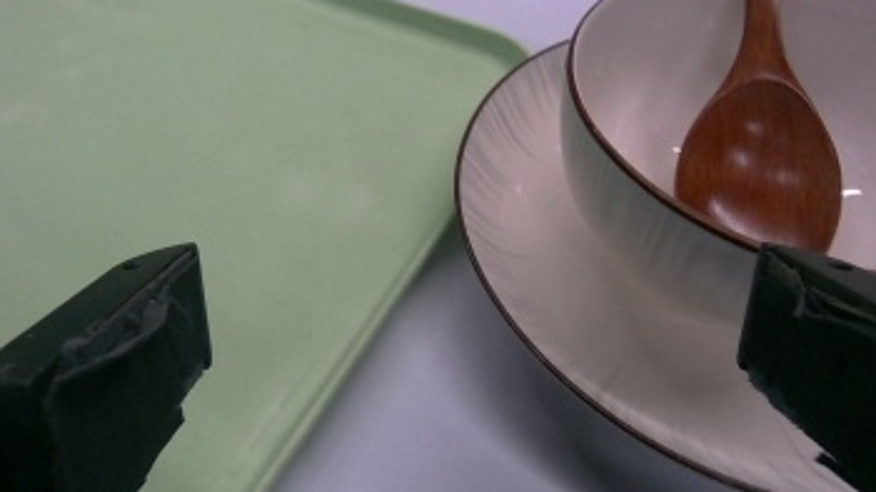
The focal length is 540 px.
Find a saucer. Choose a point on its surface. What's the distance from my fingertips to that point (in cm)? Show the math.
Where the fingertips would meet: at (468, 261), depth ~ 11.2 cm
Saucer: at (637, 350), depth ~ 15.8 cm
Forward = object depth - fingertip depth = 15.8 - 11.2 = 4.6 cm
Right of the fingertips ~ 5.3 cm
Down from the fingertips ~ 2.9 cm
Total distance = sqrt(forward**2 + right**2 + down**2) = sqrt(4.6**2 + 5.3**2 + 2.9**2) = 7.6 cm
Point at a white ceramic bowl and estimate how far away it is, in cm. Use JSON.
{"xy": [869, 36], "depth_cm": 15.9}
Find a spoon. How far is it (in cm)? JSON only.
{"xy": [759, 173], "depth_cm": 15.5}
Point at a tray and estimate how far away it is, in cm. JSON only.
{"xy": [163, 96], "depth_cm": 24.5}
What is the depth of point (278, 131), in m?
0.229
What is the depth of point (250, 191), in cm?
21.0
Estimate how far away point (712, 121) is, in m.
0.160
